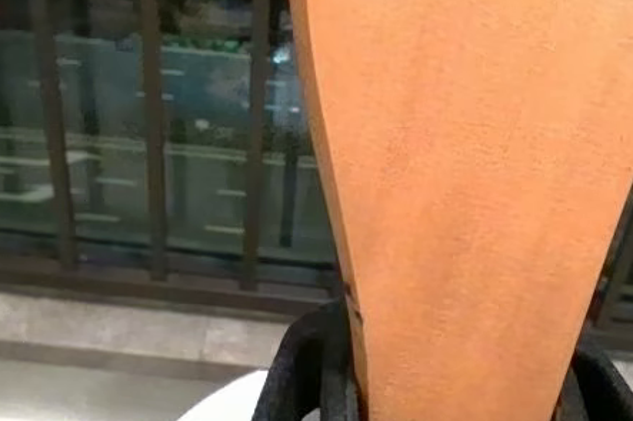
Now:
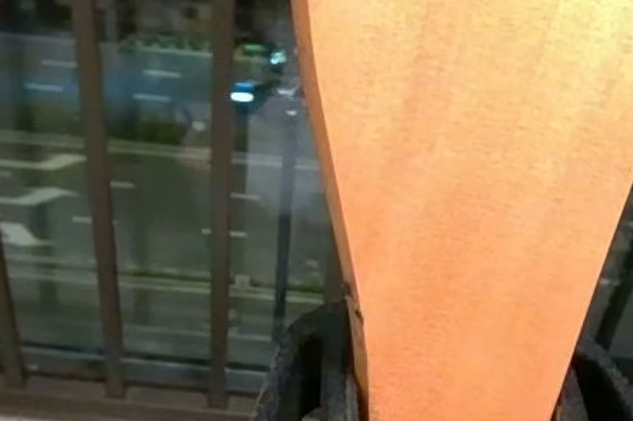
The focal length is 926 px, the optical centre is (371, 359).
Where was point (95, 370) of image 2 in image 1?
[139, 260]
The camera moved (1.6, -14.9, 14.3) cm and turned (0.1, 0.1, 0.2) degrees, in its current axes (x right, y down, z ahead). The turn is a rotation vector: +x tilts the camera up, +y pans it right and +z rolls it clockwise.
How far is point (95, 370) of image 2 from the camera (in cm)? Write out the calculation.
In image 1: (139, 260)
Lens distortion: small
Without the rotation = (139, 260) rotated by (-0.1, -0.1, -0.2) degrees = (137, 262)
Disparity in y = 262 - 370 = -108 px
Pixels from centre = 262 - 359 = -97 px
Depth = (focal length * move down - pixels from centre * move ahead) / disparity = (926 * (-14.9) - (-97) * 14.3) / (-108) = (-13797.4 - (-1387.1)) / (-108) = -12410.3 / (-108) = 114.9 cm
